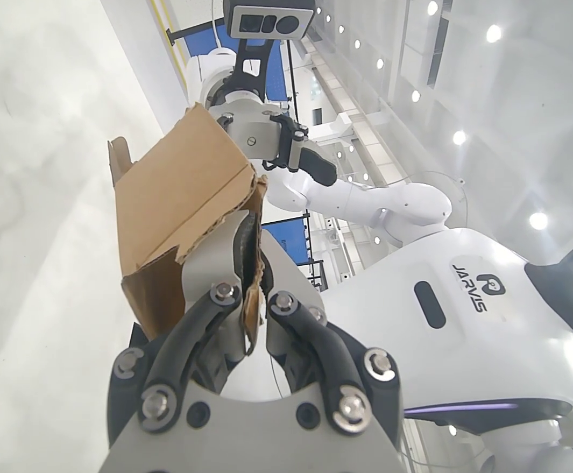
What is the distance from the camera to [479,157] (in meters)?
4.220

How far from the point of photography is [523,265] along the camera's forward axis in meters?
0.394

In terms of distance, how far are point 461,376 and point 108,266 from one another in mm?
493

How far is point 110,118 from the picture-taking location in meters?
0.390

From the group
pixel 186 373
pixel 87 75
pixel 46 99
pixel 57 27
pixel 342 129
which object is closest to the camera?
pixel 186 373

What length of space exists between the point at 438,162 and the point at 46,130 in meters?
5.728

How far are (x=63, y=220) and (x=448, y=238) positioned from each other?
55.3 centimetres

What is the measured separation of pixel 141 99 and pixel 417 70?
572.1 cm

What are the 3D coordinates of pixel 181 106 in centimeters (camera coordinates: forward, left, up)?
(239.9, 103.4, 128.8)

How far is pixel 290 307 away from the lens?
0.285 ft

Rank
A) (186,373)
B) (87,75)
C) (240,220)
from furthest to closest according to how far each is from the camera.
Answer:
1. (87,75)
2. (240,220)
3. (186,373)

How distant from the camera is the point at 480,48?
3.684 meters

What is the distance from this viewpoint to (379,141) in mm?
5986

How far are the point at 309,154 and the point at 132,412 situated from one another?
207 millimetres

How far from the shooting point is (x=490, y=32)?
3.459 m

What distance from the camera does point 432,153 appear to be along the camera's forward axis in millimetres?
5033

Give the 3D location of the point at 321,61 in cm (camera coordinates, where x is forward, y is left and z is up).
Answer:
(675.9, -93.6, 463.3)

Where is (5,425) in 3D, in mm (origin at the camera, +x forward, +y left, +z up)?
(169, 233, -161)

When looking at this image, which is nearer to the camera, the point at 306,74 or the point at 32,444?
the point at 32,444

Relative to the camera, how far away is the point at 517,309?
0.339 meters

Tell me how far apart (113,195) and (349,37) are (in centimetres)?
768.7

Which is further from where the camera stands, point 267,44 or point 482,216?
point 482,216

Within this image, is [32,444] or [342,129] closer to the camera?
[32,444]
